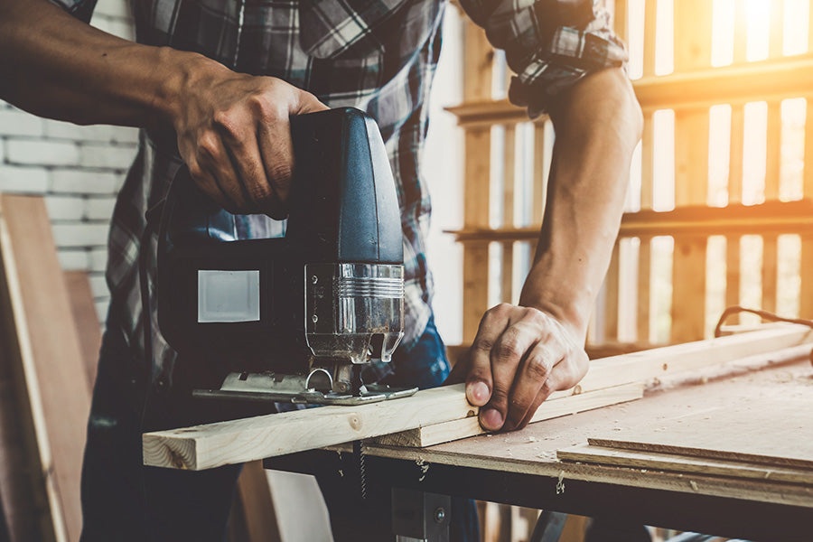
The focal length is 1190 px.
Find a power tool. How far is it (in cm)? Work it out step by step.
Pixel: (292, 275)
Edge pixels: (219, 395), (378, 132)
Size in pixels = √((378 − 219)² + (395 − 132)²) = 307 px
Actual size ≈ 22.0 cm
Depth = focal length × actual size ÷ size in pixels = 1190 × 22.0 ÷ 307 = 85.3 cm
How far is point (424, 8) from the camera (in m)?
1.11
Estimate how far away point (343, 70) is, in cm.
107.5
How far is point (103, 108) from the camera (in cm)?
92.2
